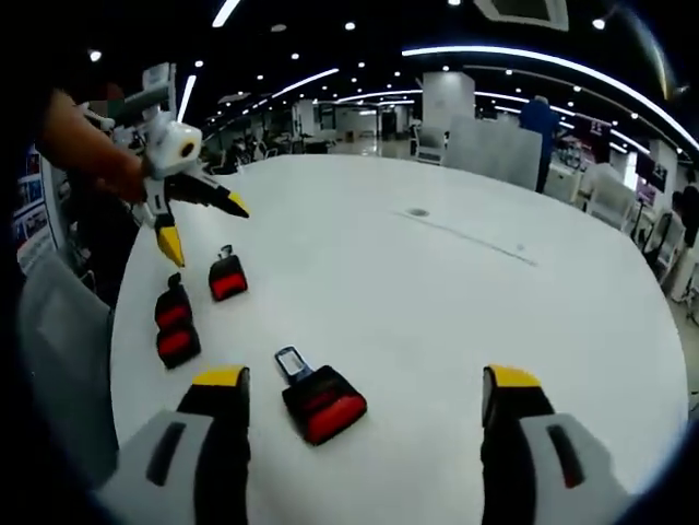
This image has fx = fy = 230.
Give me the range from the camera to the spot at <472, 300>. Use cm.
24.5 cm.

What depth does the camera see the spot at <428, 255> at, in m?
0.327 m.

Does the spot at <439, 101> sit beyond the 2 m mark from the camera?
Yes.

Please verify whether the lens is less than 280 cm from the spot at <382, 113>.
No.

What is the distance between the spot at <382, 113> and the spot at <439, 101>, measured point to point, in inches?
70.4 in.

